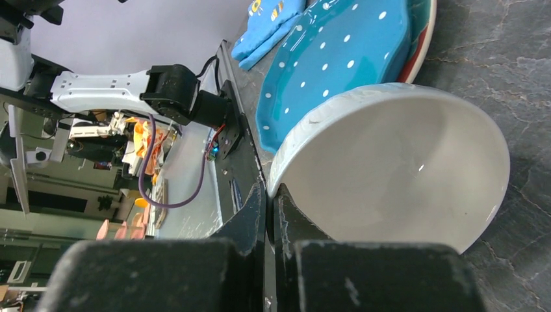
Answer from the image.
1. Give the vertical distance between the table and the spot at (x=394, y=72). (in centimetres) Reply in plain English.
It's 3.5 cm up.
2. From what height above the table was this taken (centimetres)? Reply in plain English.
The camera is at 19.1 cm.
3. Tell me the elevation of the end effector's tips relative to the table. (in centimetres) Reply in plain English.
The drop is 11.0 cm.
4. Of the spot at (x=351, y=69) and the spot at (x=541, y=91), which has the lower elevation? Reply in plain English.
It's the spot at (x=541, y=91).
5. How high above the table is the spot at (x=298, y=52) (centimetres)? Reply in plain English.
Its height is 2.7 cm.
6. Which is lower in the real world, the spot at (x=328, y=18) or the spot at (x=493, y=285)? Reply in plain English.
It's the spot at (x=493, y=285).
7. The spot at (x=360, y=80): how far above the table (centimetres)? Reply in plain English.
It's 3.1 cm up.
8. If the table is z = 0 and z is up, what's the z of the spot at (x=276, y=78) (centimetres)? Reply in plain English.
It's 3.3 cm up.
